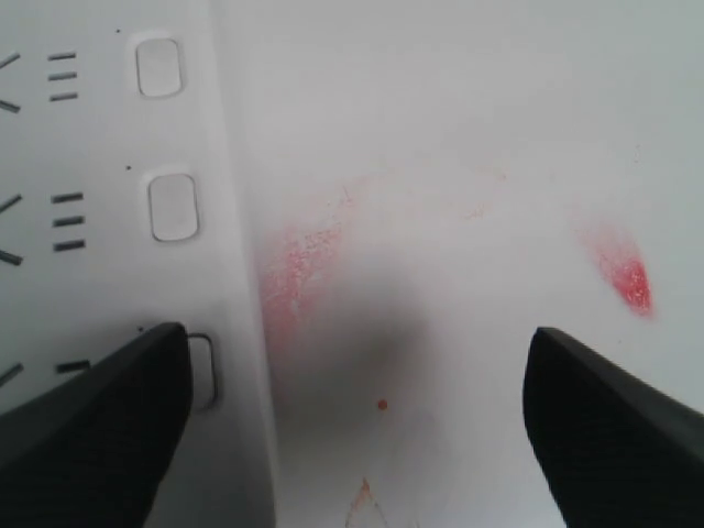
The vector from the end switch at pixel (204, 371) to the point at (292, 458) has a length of 42 millimeters.
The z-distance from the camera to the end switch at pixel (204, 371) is 119 millimeters.
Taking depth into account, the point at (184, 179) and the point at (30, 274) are 39 millimeters apart.
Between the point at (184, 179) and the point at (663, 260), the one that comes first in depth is the point at (184, 179).
